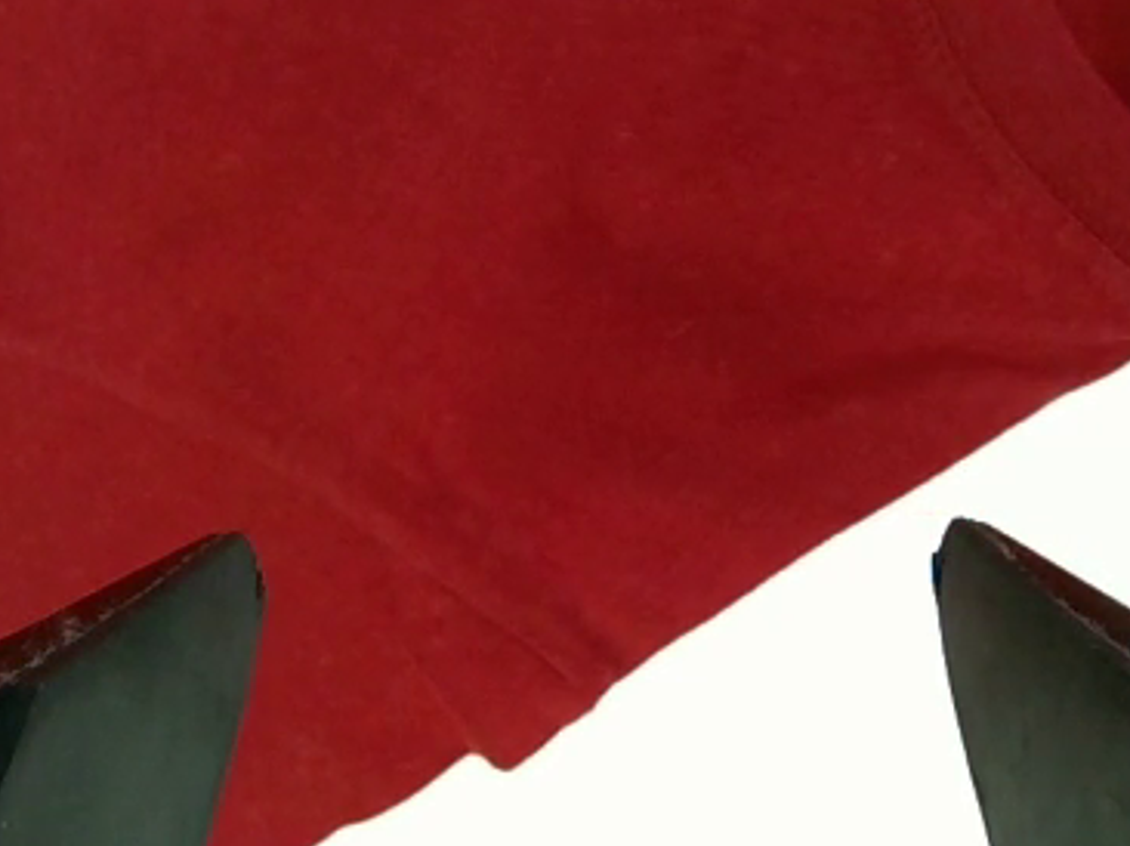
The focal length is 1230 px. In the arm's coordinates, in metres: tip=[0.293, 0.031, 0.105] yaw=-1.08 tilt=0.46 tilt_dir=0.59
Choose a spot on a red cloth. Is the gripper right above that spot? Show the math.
Red cloth: pixel (498, 131)
Spot straight below the gripper: (632, 326)
Offset right in the picture ≈ -0.023 m
Offset up in the picture ≈ 0.036 m
Picture right, in the arm's axes = (cos(yaw), sin(yaw)) = (cos(-1.08), sin(-1.08)) = (0.471, -0.882)
Picture up, in the arm's axes = (-sin(yaw), cos(yaw)) = (0.882, 0.471)
Move = offset right × picture right + offset up × picture up = -0.023 × (0.471, -0.882) + 0.036 × (0.882, 0.471) = (0.021, 0.037) m
New position = tip + move = (0.293, 0.031) + (0.021, 0.037) = (0.314, 0.068) m
Length of the move = √(0.021² + 0.037²) = 0.043 m
Lined up (within 0.02 m)? 0.043 ≥ 0.02, so no
